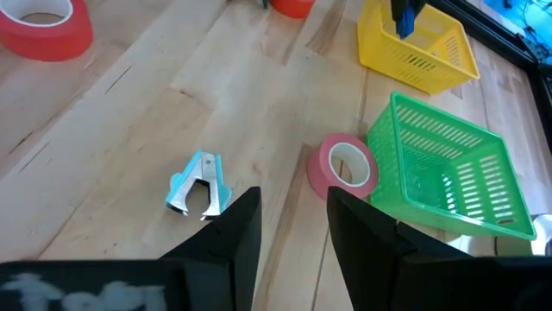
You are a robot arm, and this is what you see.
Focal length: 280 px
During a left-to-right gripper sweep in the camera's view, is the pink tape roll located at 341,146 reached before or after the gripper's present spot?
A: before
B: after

B

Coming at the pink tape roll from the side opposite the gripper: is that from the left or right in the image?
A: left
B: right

B

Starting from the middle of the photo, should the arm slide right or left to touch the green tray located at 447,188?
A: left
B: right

B

